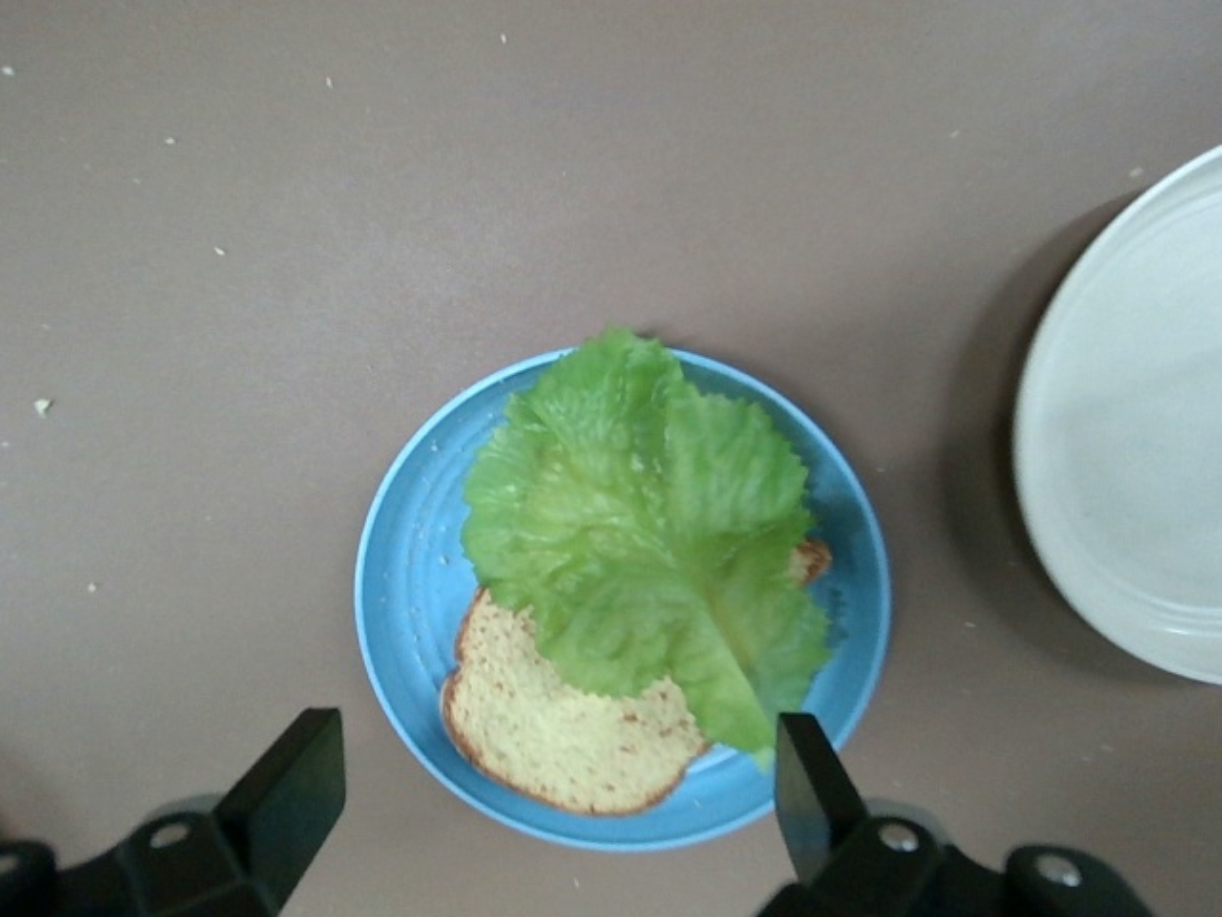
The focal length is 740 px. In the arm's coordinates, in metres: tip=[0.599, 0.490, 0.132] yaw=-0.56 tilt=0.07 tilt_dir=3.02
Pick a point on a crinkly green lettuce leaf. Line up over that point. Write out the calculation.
Crinkly green lettuce leaf: at (640, 535)
Going straight down, the gripper lands at: (598, 595)
Offset right in the picture: about 0.014 m
Offset up in the picture: about 0.021 m
Picture right, in the arm's axes = (cos(yaw), sin(yaw)) = (cos(-0.56), sin(-0.56)) = (0.847, -0.531)
Picture up, in the arm's axes = (-sin(yaw), cos(yaw)) = (0.531, 0.847)
Move = offset right * picture right + offset up * picture up = 0.014 * (0.847, -0.531) + 0.021 * (0.531, 0.847) = (0.023, 0.010) m
Goal = tip + move = (0.599, 0.490) + (0.023, 0.010) = (0.622, 0.500) m
Distance to move = sqrt(0.023^2 + 0.010^2) = 0.025 m
Already lined up (within 0.02 m)? 0.025 >= 0.02, so no
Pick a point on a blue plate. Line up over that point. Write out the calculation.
Blue plate: at (405, 631)
Going straight down, the gripper lands at: (598, 595)
Offset right in the picture: about -0.079 m
Offset up in the picture: about -0.025 m
Picture right, in the arm's axes = (cos(yaw), sin(yaw)) = (cos(-0.56), sin(-0.56)) = (0.847, -0.531)
Picture up, in the arm's axes = (-sin(yaw), cos(yaw)) = (0.531, 0.847)
Move = offset right * picture right + offset up * picture up = -0.079 * (0.847, -0.531) + (-0.025) * (0.531, 0.847) = (-0.080, 0.021) m
Goal = tip + move = (0.599, 0.490) + (-0.080, 0.021) = (0.519, 0.511) m
Distance to move = sqrt((-0.080)^2 + 0.021^2) = 0.083 m
Already lined up (within 0.02 m)? 0.083 >= 0.02, so no
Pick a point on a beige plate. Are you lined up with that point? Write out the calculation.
Beige plate: at (1148, 440)
Going straight down, the gripper lands at: (598, 595)
Offset right in the picture: about 0.204 m
Offset up in the picture: about 0.049 m
Picture right, in the arm's axes = (cos(yaw), sin(yaw)) = (cos(-0.56), sin(-0.56)) = (0.847, -0.531)
Picture up, in the arm's axes = (-sin(yaw), cos(yaw)) = (0.531, 0.847)
Move = offset right * picture right + offset up * picture up = 0.204 * (0.847, -0.531) + 0.049 * (0.531, 0.847) = (0.199, -0.067) m
Goal = tip + move = (0.599, 0.490) + (0.199, -0.067) = (0.798, 0.423) m
Distance to move = sqrt(0.199^2 + (-0.067)^2) = 0.210 m
Lined up (within 0.02 m)? 0.210 >= 0.02, so no
